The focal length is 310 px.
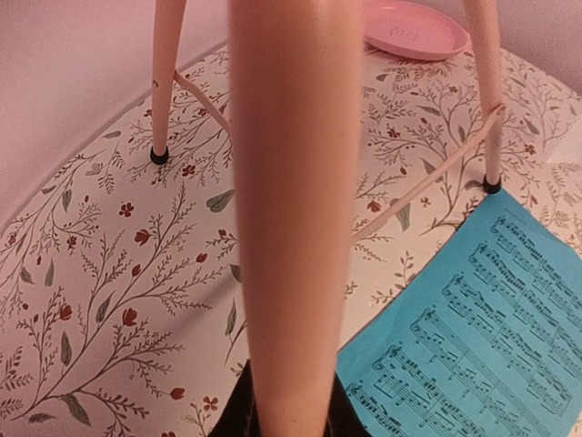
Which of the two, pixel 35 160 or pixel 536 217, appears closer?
pixel 536 217

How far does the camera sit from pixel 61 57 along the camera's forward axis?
0.27 meters

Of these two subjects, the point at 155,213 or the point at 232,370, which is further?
the point at 155,213

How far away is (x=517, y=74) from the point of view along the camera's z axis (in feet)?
1.22

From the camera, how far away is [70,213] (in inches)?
11.07

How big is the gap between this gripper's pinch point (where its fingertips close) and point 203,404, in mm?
140

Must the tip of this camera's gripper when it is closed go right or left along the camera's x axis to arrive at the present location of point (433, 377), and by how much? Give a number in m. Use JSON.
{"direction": "right", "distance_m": 0.104}

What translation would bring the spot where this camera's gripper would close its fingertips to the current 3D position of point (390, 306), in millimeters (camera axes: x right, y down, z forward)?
(76, 17, 123)

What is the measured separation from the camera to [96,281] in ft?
0.79

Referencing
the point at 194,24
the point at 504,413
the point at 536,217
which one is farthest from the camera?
the point at 194,24

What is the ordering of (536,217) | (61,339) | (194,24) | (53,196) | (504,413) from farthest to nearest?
(194,24) → (53,196) → (536,217) → (61,339) → (504,413)

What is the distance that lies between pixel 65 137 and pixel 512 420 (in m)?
0.56

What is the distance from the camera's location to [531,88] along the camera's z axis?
0.35 meters

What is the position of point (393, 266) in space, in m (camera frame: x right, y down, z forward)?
(0.083, 0.041, 0.234)

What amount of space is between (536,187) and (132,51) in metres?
0.52

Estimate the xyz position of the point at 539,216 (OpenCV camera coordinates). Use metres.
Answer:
(0.255, 0.001, 0.244)

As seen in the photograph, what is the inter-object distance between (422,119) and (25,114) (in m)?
0.47

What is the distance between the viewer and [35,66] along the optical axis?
246 millimetres

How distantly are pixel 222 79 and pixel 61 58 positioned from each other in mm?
211

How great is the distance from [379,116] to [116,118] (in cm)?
33.5

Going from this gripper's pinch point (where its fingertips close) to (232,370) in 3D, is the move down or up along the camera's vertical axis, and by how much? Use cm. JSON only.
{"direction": "down", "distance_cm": 5.9}

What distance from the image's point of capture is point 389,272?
0.23 meters

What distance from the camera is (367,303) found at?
0.22m

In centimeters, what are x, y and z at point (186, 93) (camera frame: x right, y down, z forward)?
(-13.1, -15.6, 36.5)

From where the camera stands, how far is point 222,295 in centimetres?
23.0

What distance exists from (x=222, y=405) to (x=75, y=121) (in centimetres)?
40.8

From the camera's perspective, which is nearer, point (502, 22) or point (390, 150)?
point (390, 150)
